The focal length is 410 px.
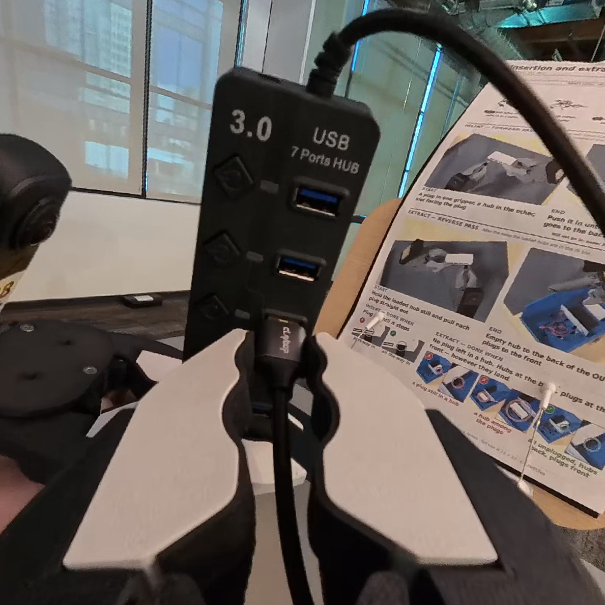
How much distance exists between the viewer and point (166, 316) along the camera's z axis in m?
2.96

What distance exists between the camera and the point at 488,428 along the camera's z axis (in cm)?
36.6

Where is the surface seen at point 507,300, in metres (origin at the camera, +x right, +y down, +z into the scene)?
(0.190, 0.004, 0.397)

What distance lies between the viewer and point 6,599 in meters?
0.05

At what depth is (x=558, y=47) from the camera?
5.22 metres

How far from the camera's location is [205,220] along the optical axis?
13.2 centimetres

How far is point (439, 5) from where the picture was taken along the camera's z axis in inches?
164.85

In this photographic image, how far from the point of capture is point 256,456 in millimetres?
165

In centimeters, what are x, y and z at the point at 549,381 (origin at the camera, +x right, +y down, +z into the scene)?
(21.2, 7.4, 35.8)

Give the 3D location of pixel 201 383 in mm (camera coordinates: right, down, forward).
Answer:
(-26, 22, 100)

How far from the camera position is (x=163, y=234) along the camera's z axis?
3205 mm

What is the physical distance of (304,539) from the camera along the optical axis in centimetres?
39.3
